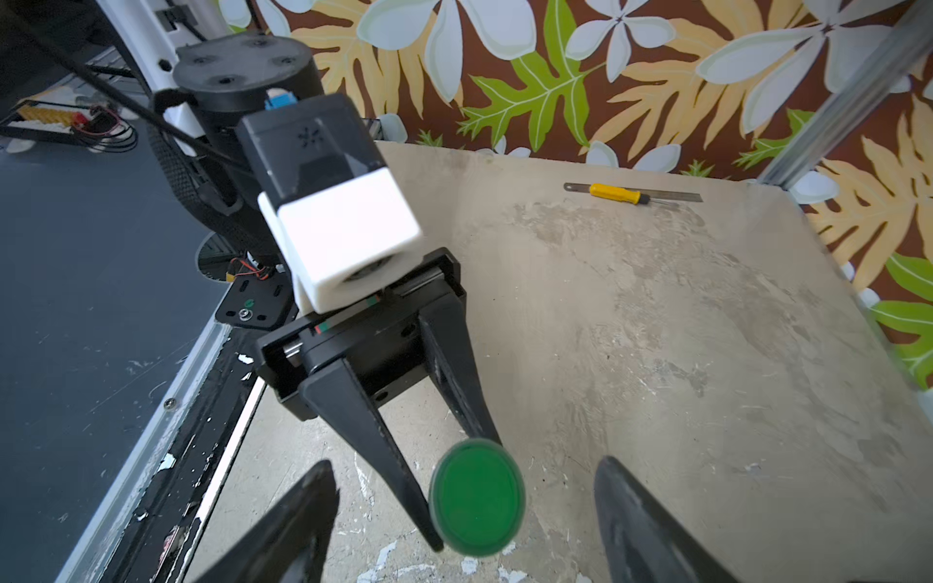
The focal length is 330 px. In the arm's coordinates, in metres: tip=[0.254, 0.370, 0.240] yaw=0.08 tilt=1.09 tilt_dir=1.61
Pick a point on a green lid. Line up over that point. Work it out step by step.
Green lid: at (477, 488)
Going straight down, the gripper lands at: (461, 487)
Offset right in the picture ≈ 0.005 m
Offset up in the picture ≈ 0.000 m
Picture right, in the arm's axes = (cos(yaw), sin(yaw)) = (cos(0.08), sin(0.08)) = (0.997, 0.080)
Picture up, in the arm's axes = (-sin(yaw), cos(yaw)) = (-0.080, 0.997)
Move = offset right · picture right + offset up · picture up = 0.005 · (0.997, 0.080) + 0.000 · (-0.080, 0.997) = (0.005, 0.000) m
Goal = tip + move = (0.254, 0.370) + (0.005, 0.000) = (0.259, 0.370) m
Length of the move = √(0.005² + 0.000²) = 0.005 m
Lined up before moving (within 0.02 m)? 0.005 < 0.02, so yes
